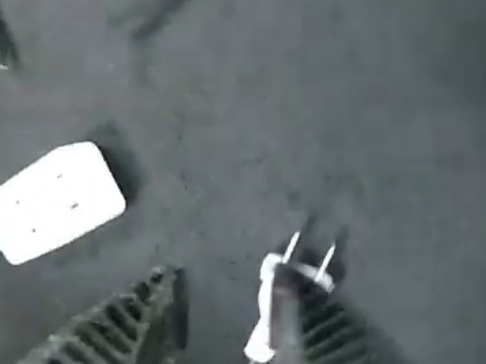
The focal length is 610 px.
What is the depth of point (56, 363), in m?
0.097
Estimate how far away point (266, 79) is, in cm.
21.5
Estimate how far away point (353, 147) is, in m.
0.210
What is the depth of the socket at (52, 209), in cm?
23.8
